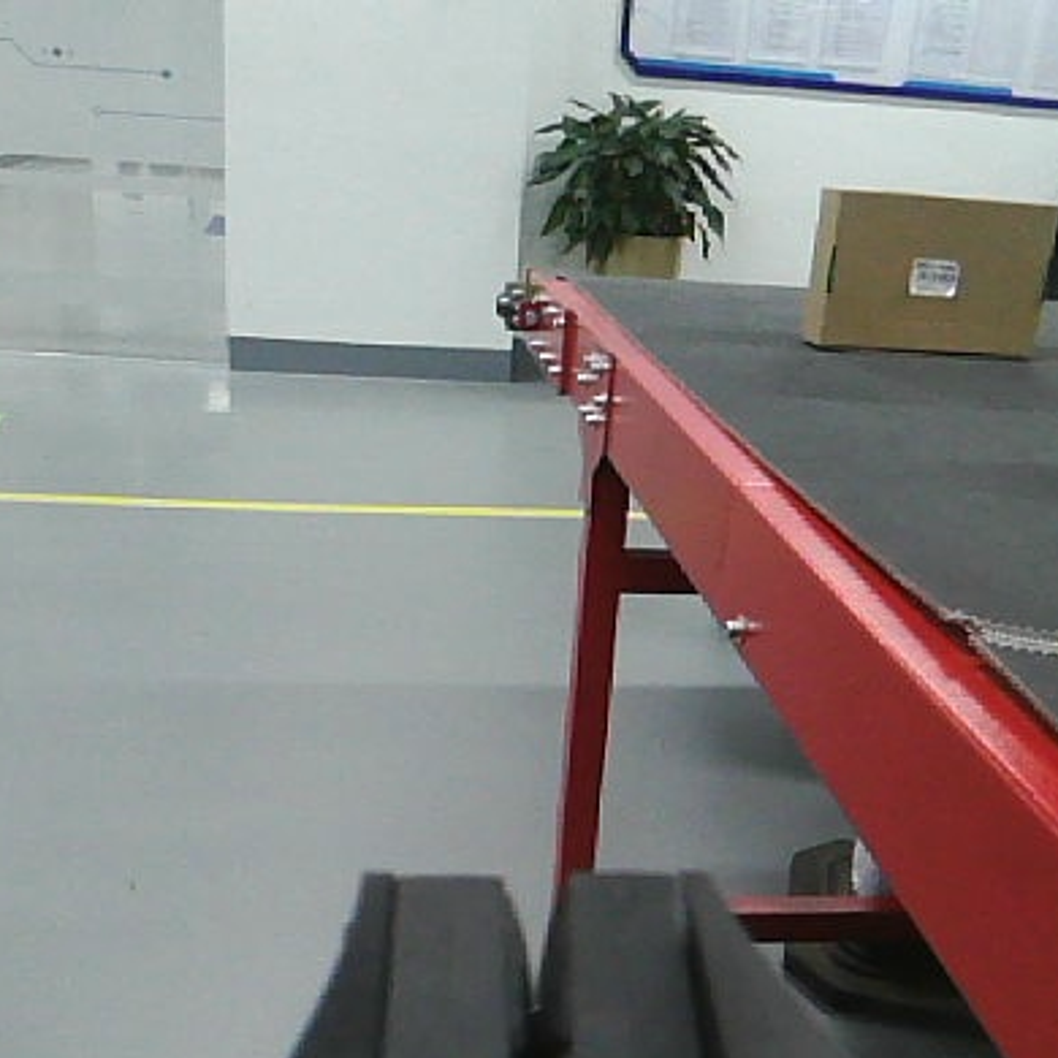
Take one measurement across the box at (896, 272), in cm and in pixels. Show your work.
Actual size ≈ 22.6 cm
Endpoints: (814, 266), (1044, 284)
Size in the image = √((1044 - 814)² + (284 - 266)²) = 231 px
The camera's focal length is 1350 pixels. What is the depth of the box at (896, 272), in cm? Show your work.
Distance from the camera = focal length × actual size / size in the image = 1350 × 22.6 / 231 = 132.1 cm
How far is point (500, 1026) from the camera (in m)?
0.100
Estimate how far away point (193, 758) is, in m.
2.042
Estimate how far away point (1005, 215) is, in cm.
131.0
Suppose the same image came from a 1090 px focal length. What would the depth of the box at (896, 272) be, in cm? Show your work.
Distance from the camera = focal length × actual size / size in the image = 1090 × 22.6 / 231 = 106.6 cm
